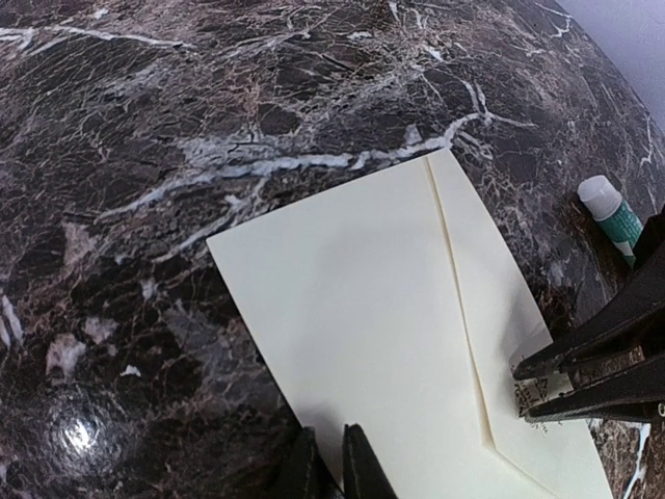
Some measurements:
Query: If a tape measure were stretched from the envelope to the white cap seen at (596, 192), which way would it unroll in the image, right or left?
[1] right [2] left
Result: 1
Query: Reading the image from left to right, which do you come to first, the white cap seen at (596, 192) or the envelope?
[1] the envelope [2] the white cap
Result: 1
